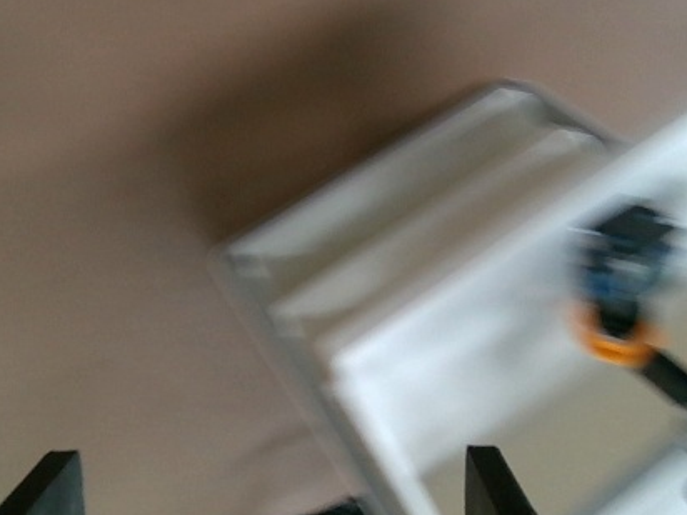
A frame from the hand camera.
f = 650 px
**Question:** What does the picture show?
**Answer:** A blurry view of a pale, open box-like container with divided sections on a brown surface, with a dark and orange object at the right.

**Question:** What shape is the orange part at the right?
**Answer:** It looks rounded, like a ring or curved band.

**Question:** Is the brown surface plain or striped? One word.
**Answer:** Plain

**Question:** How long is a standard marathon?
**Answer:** About 42.2 kilometres

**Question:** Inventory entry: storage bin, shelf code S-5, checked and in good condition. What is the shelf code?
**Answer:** S-5

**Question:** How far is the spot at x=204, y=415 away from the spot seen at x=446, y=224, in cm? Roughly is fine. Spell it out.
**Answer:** Thirty centimetres.

